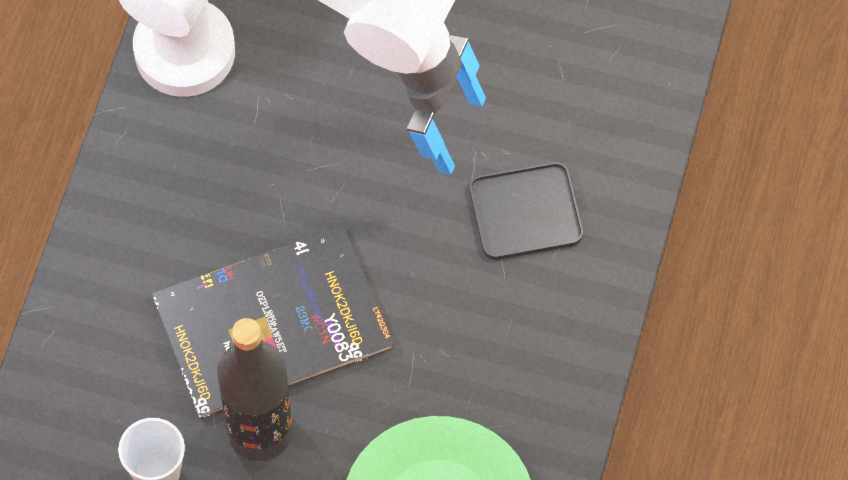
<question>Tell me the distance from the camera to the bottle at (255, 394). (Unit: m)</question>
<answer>About 3.14 m.</answer>
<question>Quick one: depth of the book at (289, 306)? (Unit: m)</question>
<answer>About 3.39 m.</answer>
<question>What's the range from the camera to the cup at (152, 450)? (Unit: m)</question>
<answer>About 3.32 m.</answer>
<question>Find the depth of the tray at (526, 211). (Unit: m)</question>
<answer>About 3.45 m.</answer>
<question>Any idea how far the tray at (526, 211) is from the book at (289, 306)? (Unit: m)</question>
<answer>About 0.31 m.</answer>
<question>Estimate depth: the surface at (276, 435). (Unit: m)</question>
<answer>About 3.27 m.</answer>
